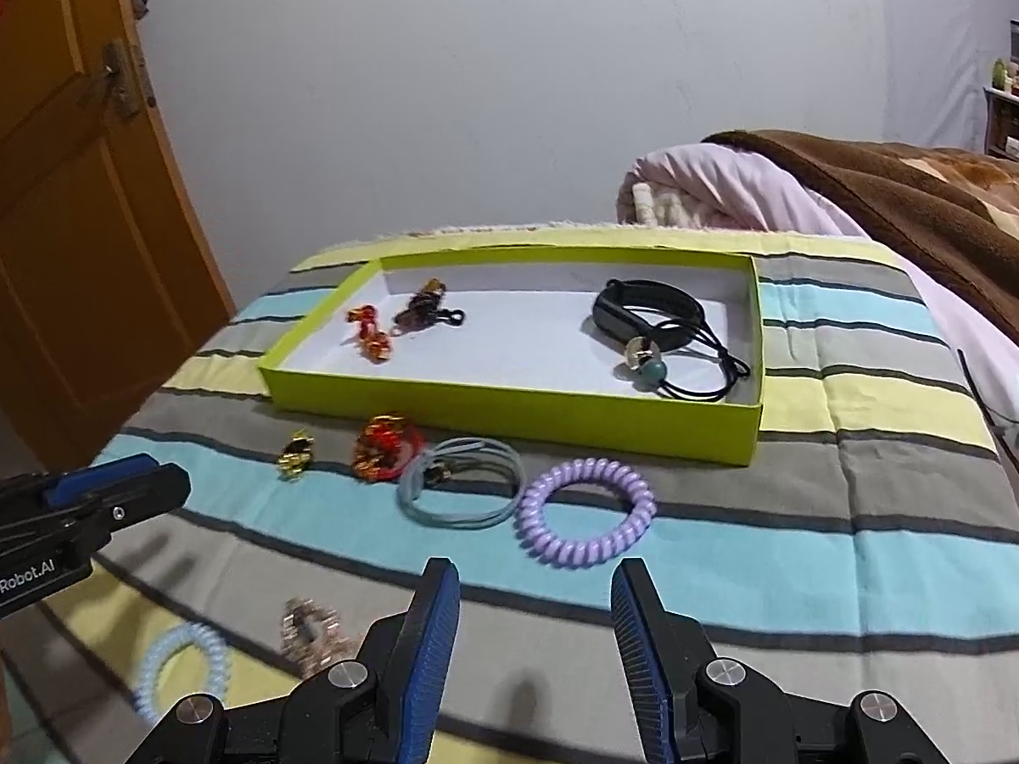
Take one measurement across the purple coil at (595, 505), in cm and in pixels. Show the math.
Physical size: about 5.4 cm
Opposite edges: (523, 542), (645, 481)
Apparent size = sqrt((645 - 523)^2 + (542 - 481)^2) = 136 px
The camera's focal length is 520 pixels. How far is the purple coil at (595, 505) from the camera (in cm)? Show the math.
Depth = focal length * physical size / apparent size = 520 * 5.4 / 136 = 20.6 cm
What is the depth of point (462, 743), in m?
0.147
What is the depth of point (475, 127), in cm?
111.6
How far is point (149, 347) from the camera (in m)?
0.980
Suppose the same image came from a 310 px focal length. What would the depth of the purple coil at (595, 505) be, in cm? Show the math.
Depth = focal length * physical size / apparent size = 310 * 5.4 / 136 = 12.3 cm
